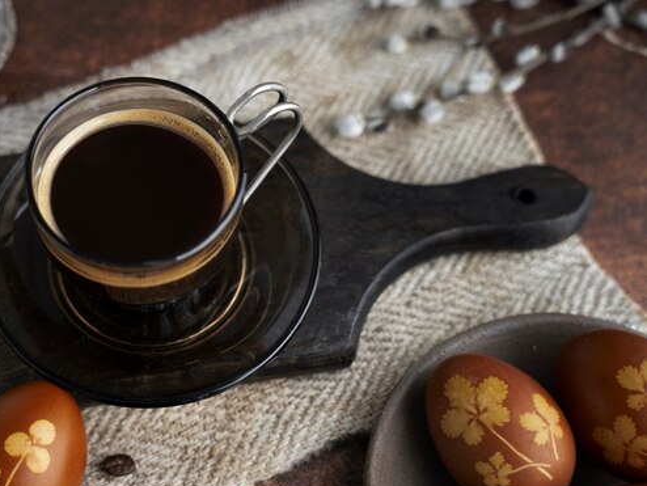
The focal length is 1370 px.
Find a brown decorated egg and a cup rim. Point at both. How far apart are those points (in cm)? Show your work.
Brown decorated egg: pixel (499, 431), depth ≈ 44.7 cm
Cup rim: pixel (149, 262), depth ≈ 43.2 cm
Difference across the image ≈ 12.6 cm
Depth difference = 44.7 − 43.2 = 1.5 cm
Distance = √(difference across the image² + depth difference²) = √(12.6² + 1.5²) = 12.7 cm
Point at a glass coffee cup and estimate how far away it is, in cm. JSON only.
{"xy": [148, 206], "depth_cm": 46.2}
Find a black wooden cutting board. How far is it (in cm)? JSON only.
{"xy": [346, 263], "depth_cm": 50.9}
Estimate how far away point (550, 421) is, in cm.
45.3
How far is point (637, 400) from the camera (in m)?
0.452
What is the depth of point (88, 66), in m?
0.584
